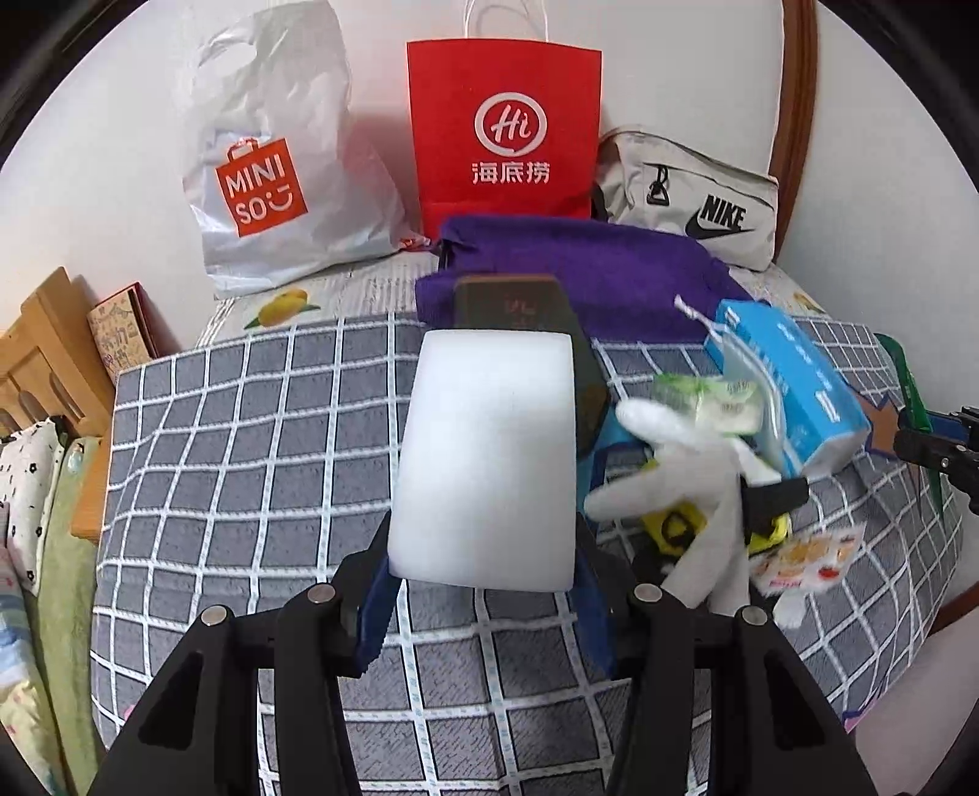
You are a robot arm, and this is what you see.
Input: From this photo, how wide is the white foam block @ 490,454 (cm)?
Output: Close to 4.8 cm.
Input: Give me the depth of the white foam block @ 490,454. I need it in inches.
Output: 4.0 in from the camera.
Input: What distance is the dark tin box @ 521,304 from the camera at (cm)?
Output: The camera is 22.9 cm from the dark tin box @ 521,304.
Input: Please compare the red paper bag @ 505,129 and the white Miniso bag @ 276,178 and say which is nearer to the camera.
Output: The white Miniso bag is in front.
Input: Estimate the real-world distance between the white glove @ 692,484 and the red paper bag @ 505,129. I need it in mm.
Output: It comes to 425 mm.
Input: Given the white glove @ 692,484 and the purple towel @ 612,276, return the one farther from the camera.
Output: The purple towel, it's more distant.
